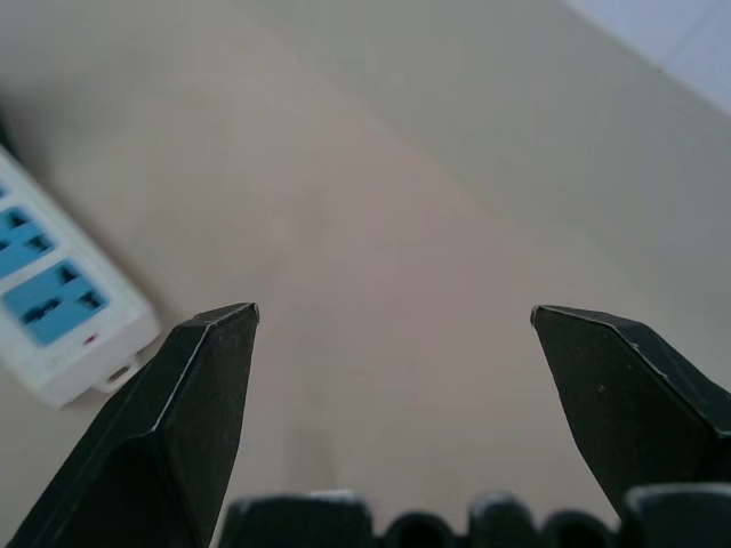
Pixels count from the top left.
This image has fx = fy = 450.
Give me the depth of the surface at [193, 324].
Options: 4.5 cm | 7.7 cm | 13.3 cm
7.7 cm
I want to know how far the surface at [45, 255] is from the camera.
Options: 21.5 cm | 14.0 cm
21.5 cm
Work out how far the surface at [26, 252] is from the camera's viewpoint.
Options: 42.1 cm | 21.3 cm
21.3 cm
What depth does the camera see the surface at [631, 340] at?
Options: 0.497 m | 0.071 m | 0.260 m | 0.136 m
0.071 m
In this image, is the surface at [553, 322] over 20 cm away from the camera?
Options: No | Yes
No
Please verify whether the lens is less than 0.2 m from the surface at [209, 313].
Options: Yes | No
Yes
